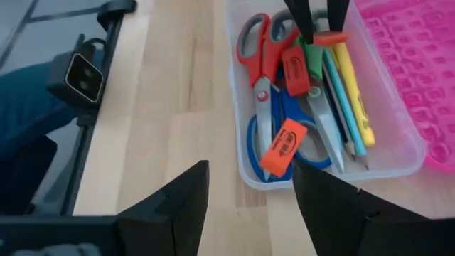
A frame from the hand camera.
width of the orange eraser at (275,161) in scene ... 19 mm
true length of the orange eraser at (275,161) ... 49 mm
